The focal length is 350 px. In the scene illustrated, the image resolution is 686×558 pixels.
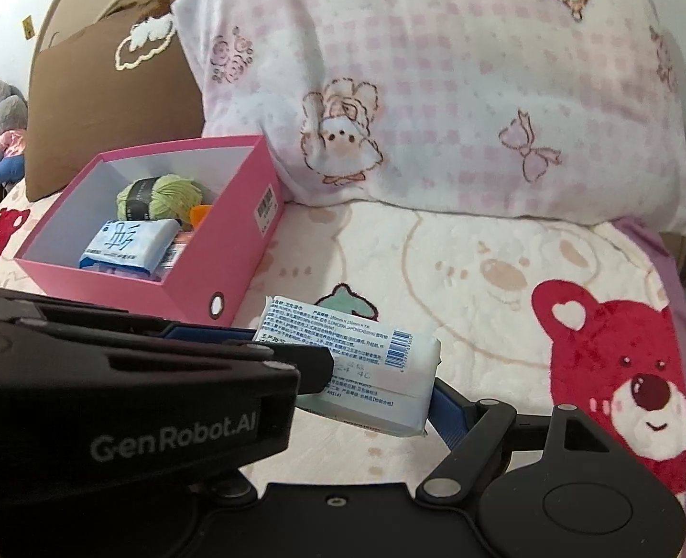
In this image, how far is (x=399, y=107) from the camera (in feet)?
1.176

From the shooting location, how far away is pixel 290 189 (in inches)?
16.19

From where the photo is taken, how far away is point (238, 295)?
0.348 m

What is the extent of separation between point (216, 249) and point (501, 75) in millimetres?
342

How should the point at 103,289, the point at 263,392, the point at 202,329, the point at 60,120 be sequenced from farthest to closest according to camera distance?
the point at 60,120 → the point at 103,289 → the point at 202,329 → the point at 263,392

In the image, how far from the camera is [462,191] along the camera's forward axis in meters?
0.374

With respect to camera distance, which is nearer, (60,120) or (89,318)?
(89,318)

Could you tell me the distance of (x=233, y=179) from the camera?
0.307 meters

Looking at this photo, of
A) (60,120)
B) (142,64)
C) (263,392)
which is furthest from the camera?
(60,120)

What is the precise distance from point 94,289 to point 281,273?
0.194m

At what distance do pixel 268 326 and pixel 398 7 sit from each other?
37.6 cm

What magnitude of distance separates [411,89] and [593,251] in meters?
0.273

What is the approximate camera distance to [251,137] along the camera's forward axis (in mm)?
357

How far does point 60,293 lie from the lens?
0.328 m

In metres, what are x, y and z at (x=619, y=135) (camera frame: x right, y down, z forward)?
(0.307, -0.166, 0.284)

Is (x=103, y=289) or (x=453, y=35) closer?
(x=103, y=289)

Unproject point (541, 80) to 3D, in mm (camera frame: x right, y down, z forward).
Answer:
(215, -218, 299)

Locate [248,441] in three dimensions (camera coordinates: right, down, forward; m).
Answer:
(-0.018, 0.032, 0.063)

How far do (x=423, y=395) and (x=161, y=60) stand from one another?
0.587 m

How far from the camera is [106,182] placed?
43.6 cm

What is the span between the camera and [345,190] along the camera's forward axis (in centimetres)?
41.6

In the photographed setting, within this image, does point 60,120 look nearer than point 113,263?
No

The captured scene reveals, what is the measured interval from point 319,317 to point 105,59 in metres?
0.669
